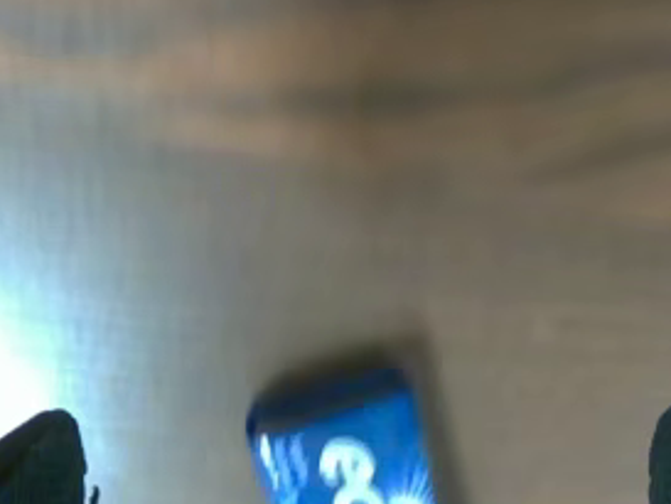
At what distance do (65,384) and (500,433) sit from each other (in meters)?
0.108

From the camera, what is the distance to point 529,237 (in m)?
0.199

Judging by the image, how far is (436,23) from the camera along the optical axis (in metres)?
0.186

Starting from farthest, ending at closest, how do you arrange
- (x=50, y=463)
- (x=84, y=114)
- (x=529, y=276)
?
1. (x=529, y=276)
2. (x=84, y=114)
3. (x=50, y=463)

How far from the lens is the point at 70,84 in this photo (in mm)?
179

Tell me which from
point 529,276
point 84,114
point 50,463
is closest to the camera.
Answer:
point 50,463

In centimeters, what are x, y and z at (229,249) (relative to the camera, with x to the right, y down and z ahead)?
(-2.5, -0.1, 19.1)

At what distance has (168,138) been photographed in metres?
0.184

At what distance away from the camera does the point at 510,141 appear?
19.4 centimetres

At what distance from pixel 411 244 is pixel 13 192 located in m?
0.094

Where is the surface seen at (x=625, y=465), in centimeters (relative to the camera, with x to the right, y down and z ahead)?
(7.7, 5.6, 21.5)

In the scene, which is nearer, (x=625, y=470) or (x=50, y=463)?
(x=50, y=463)

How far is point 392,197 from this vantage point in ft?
0.634

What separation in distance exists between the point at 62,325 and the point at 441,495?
10.3 centimetres

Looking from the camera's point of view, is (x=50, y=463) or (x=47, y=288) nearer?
(x=50, y=463)

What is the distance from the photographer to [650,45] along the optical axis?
194 mm

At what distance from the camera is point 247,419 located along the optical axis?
0.648ft

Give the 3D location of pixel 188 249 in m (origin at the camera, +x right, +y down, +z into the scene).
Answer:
(-0.035, -0.001, 0.190)

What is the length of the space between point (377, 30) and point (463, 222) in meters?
0.051

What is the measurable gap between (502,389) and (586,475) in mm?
34

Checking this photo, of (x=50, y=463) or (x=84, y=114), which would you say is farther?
(x=84, y=114)

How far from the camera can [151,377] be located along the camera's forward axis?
0.639ft

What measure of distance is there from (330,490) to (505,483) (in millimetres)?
54
